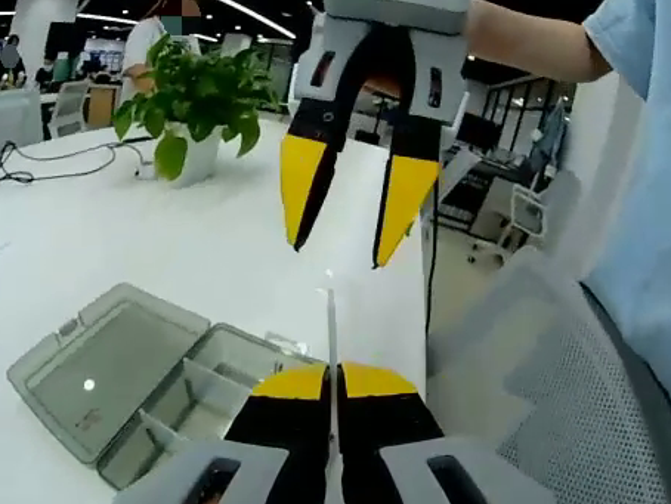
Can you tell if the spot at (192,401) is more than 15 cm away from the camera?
yes
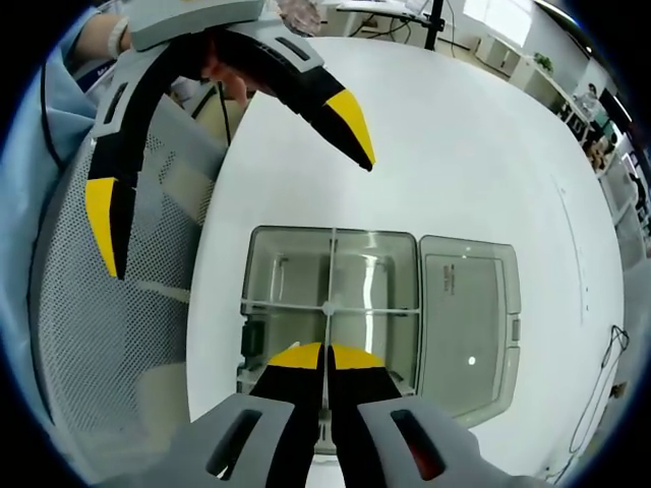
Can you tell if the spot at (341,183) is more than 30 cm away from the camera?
no
